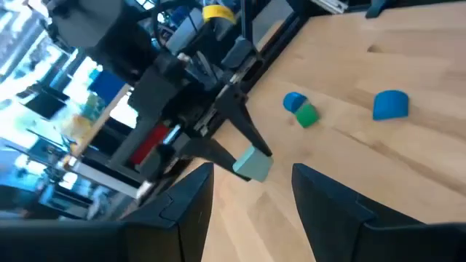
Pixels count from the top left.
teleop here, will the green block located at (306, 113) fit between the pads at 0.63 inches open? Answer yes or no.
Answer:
No.
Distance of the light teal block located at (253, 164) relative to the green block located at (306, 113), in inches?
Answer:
Straight line: 7.4 inches.
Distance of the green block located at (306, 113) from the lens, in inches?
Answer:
Somewhere near 15.1 inches.
